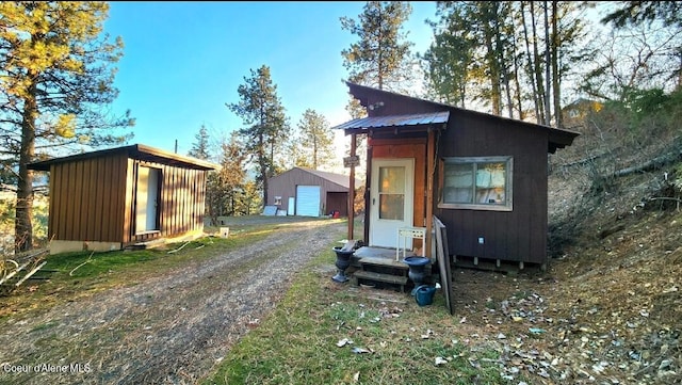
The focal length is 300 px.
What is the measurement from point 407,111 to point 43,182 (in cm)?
1149

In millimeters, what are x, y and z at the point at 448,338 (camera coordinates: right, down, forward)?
(1164, 1587, 3252)

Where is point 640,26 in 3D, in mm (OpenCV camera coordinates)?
(5826, -3229, 5809)

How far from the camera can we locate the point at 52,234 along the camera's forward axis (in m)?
7.64

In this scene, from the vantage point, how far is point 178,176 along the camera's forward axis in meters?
9.09

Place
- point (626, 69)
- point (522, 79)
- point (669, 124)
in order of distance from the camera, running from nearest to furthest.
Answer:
point (669, 124)
point (626, 69)
point (522, 79)

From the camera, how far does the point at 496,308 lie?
13.8ft

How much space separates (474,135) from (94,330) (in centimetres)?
670

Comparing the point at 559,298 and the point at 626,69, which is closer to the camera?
the point at 559,298

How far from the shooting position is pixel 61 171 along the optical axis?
299 inches

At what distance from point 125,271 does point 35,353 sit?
313cm

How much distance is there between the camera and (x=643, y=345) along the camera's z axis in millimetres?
2844

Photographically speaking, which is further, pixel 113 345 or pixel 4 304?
pixel 4 304

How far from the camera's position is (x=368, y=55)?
15.9 meters

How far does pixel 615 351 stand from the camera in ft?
9.46

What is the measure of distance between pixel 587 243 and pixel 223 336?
639cm

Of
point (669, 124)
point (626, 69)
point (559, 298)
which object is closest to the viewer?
point (559, 298)

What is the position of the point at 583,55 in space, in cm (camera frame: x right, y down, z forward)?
(813, -457, 1002)

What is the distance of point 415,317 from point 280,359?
5.96 ft

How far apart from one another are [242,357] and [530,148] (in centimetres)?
579

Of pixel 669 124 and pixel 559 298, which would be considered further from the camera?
pixel 669 124

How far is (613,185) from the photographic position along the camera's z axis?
22.9ft

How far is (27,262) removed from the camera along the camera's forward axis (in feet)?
16.3
